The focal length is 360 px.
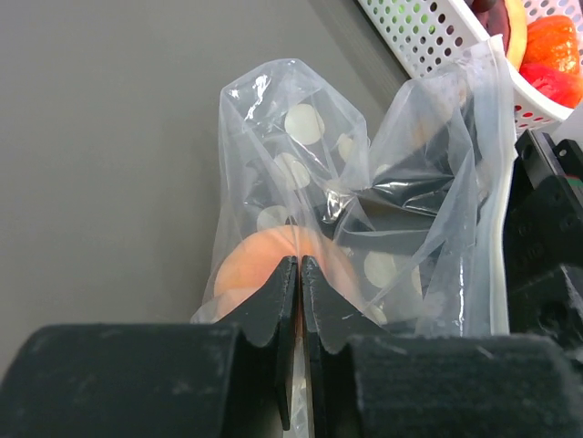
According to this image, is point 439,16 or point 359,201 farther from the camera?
point 439,16

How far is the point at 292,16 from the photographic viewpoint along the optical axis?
0.31m

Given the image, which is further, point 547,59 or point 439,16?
point 547,59

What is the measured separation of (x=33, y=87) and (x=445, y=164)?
23.5 centimetres

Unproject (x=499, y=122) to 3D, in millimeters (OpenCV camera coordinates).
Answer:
(84, -40, 146)

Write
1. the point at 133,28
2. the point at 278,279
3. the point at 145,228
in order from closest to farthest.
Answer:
the point at 278,279 < the point at 145,228 < the point at 133,28

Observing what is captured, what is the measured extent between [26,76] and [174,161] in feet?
0.32

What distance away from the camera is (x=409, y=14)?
0.30 m

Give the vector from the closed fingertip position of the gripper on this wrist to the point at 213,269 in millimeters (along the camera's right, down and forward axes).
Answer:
(-50, 10, 60)

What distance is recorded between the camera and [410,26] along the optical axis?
0.30 metres

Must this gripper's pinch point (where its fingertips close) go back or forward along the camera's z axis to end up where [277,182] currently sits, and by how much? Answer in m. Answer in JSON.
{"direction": "forward", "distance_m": 0.065}

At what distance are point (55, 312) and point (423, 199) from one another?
189 mm

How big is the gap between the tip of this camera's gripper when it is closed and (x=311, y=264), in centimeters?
1.2

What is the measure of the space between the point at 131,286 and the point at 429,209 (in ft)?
0.53

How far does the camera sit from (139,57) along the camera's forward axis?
24.2 centimetres

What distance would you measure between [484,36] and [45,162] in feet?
0.98

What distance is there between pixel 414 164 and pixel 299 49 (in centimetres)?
18.3

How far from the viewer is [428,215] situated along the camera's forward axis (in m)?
0.18

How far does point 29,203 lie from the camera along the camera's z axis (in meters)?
0.19

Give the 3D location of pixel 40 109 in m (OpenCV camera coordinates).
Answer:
(-0.149, -0.064, 0.205)

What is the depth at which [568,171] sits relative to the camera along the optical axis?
12.7 cm

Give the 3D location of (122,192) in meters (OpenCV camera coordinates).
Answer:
(-0.102, -0.016, 0.207)

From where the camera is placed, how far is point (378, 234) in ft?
0.64

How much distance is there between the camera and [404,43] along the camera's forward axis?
0.32m

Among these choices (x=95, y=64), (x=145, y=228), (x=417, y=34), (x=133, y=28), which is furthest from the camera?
(x=417, y=34)

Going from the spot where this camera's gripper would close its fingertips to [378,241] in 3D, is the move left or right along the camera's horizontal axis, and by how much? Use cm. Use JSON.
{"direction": "right", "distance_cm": 4.5}
